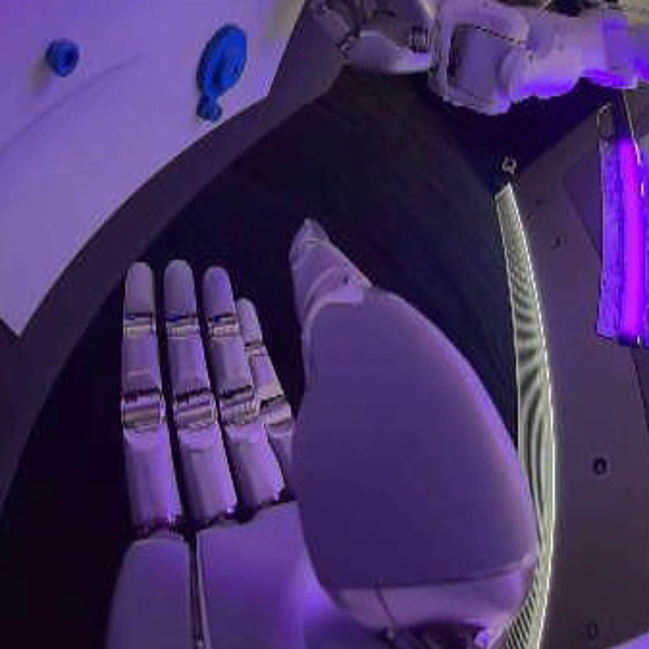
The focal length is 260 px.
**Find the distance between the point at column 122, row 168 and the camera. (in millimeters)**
That's 157 millimeters.

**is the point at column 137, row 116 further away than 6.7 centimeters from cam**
Yes

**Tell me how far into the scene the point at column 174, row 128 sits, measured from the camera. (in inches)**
It's about 7.5 inches away.

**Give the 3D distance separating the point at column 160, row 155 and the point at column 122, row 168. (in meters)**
~0.048 meters

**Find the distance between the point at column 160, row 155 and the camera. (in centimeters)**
That's 19.7 centimeters.

